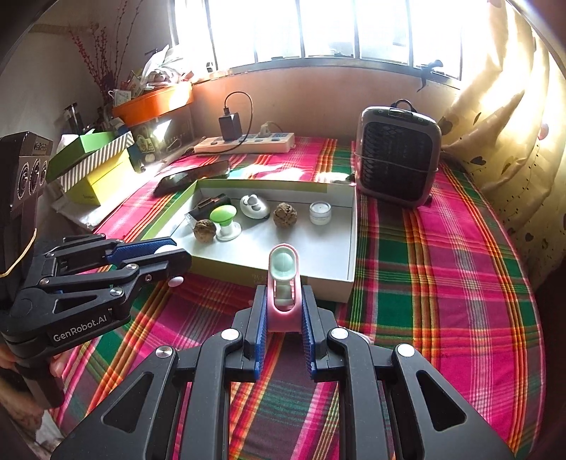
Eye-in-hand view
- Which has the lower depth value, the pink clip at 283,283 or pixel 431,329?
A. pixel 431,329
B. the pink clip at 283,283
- B
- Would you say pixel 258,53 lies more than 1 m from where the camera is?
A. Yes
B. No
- B
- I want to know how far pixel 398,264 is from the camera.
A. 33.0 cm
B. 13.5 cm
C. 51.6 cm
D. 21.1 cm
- D
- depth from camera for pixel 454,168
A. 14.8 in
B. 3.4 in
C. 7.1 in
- A
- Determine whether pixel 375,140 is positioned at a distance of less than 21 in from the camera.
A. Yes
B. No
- A
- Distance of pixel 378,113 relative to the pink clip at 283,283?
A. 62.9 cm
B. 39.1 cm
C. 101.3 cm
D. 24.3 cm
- D
